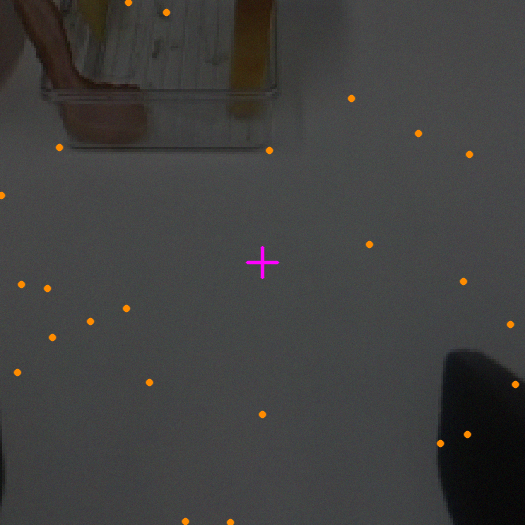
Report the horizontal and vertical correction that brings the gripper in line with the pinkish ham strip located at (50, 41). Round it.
8 cm left and 0 cm up in the gripper frame.
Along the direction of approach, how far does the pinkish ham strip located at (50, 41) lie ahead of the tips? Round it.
About 34 cm, forward only.
